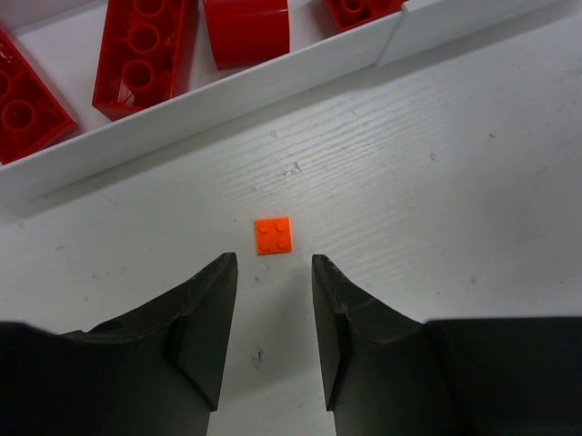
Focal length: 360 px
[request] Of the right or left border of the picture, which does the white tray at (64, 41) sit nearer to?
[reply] left
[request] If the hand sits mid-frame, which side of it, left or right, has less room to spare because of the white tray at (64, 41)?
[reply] left
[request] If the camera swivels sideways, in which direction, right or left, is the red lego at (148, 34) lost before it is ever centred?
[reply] right
